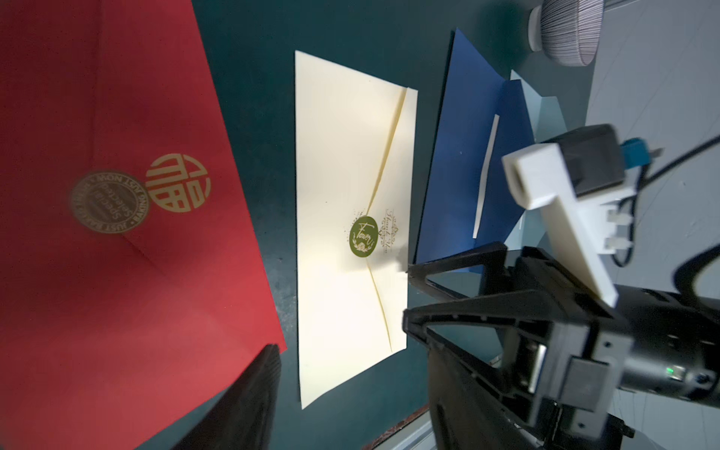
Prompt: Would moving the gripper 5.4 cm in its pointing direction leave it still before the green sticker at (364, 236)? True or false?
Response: True.

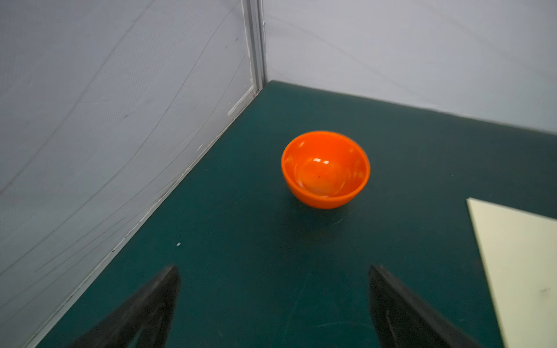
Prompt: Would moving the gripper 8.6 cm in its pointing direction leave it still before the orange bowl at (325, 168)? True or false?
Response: True.

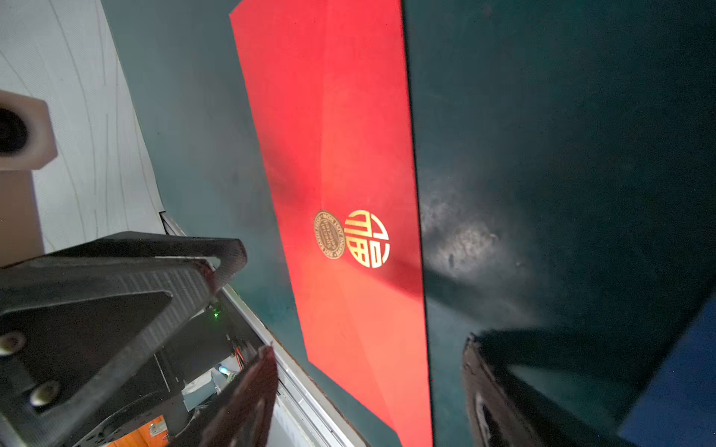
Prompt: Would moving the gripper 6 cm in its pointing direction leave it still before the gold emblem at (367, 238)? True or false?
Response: False.

